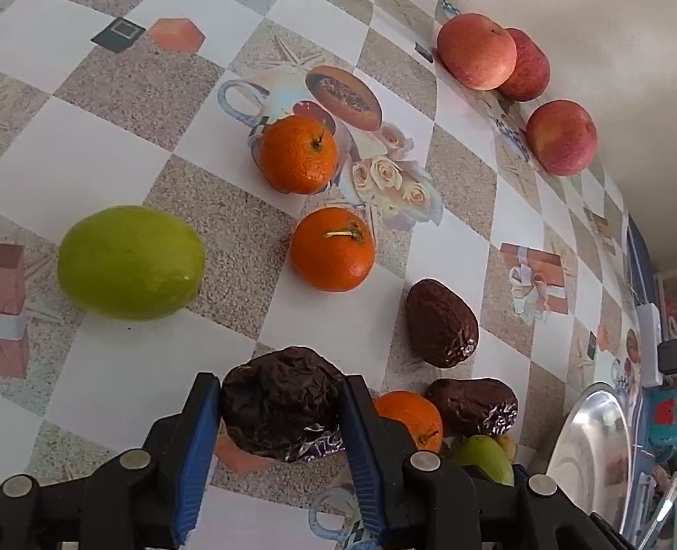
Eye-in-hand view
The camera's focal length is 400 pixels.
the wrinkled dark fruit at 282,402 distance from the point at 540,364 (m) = 0.241
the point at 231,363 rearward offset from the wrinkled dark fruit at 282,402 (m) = 0.043
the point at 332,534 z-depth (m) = 0.153
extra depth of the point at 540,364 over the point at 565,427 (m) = 0.052
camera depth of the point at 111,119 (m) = 0.148
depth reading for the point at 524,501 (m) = 0.068
